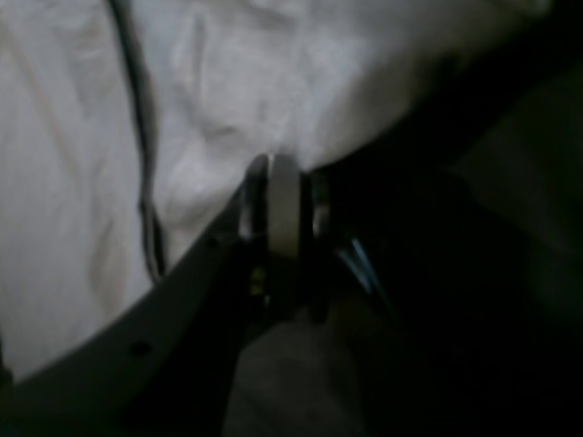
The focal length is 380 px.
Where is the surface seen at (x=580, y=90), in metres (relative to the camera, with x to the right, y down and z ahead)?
(0.064, -0.028, 0.083)

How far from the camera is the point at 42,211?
334mm

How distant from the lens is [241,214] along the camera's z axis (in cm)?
9.4

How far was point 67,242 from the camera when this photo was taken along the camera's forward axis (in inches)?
12.11

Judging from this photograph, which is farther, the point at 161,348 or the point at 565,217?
the point at 565,217

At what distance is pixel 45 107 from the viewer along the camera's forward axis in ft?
0.937

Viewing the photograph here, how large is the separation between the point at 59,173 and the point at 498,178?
1.000 ft

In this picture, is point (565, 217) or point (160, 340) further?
point (565, 217)

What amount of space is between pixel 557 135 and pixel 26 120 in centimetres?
36.9

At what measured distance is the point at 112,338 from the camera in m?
0.061

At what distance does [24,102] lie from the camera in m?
0.313

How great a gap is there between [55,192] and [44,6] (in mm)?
134

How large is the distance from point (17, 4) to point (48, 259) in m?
0.209

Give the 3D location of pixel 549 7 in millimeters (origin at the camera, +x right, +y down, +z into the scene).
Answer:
(57, -47, 83)

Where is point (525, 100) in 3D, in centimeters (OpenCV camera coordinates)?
(5.5, -2.8, 8.9)

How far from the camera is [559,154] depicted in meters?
0.086

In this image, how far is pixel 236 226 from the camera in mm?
90

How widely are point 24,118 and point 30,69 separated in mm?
49

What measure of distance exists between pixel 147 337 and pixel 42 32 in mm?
293

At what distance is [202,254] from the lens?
0.270ft
